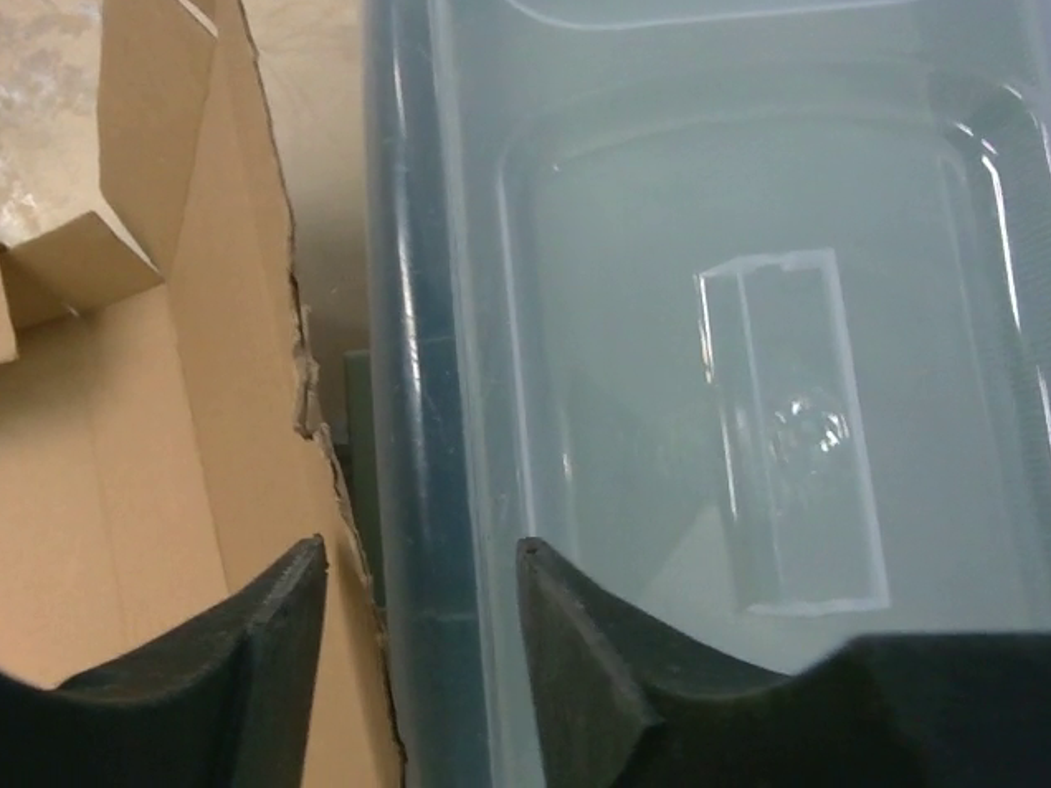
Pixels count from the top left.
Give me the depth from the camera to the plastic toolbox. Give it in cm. 16.6 cm
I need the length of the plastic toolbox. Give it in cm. 8.3 cm
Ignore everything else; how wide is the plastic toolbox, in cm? 3.1 cm
